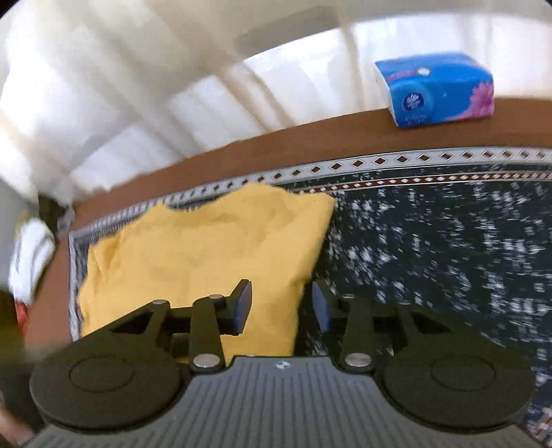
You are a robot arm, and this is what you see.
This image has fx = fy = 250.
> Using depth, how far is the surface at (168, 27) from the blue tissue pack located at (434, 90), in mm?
345 millimeters
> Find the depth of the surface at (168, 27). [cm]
25.5 centimeters
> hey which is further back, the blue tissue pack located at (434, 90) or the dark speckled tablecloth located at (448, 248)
the blue tissue pack
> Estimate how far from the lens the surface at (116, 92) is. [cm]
34.3 centimeters
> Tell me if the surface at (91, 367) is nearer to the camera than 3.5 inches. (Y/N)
Y
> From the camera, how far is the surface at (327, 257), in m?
0.206 meters
